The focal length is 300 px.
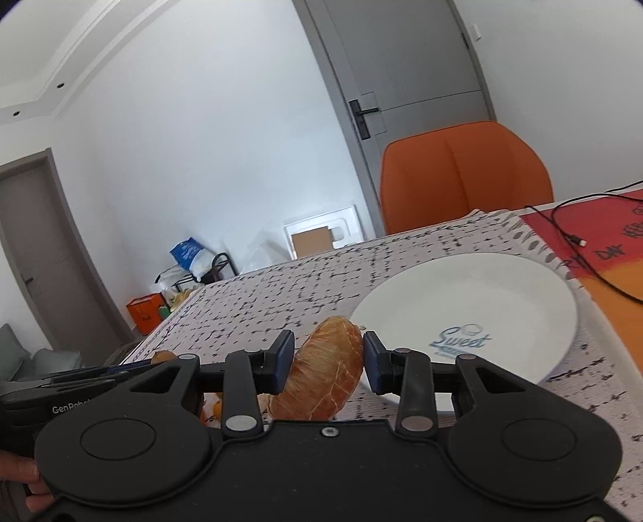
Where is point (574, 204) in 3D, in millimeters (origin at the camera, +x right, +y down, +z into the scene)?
(443, -110, 404)

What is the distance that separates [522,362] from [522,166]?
657 mm

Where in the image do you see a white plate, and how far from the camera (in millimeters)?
(482,288), 281 millimeters

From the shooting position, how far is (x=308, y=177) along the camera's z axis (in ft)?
5.687

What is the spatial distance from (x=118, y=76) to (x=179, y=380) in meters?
2.640

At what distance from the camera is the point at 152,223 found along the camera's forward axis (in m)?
2.039

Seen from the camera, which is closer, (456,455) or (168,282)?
(456,455)

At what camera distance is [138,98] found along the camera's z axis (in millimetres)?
1617

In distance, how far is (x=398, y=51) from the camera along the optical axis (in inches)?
51.93

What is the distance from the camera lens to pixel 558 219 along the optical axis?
381 millimetres

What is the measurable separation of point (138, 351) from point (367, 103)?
5.151ft

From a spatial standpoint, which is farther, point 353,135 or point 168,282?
point 168,282

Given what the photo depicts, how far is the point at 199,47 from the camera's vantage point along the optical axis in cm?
143.2

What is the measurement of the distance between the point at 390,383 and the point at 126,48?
268.4 centimetres

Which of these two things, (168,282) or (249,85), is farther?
(168,282)

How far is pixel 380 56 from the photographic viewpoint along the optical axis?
4.416 ft

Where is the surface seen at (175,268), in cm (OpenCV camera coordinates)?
(-113.9, 2.3, 200.8)

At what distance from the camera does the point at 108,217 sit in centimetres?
207.3
